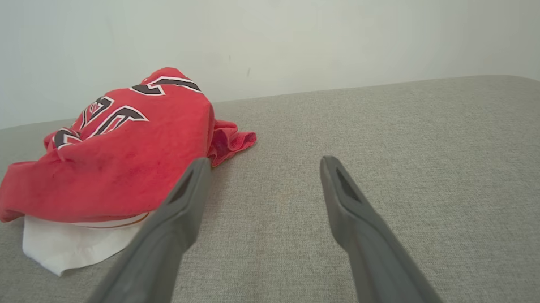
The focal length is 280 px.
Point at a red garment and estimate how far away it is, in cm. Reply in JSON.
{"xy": [112, 165], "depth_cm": 17.9}
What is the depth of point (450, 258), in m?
0.174
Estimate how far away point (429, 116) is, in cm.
31.3
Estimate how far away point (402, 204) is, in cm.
21.1
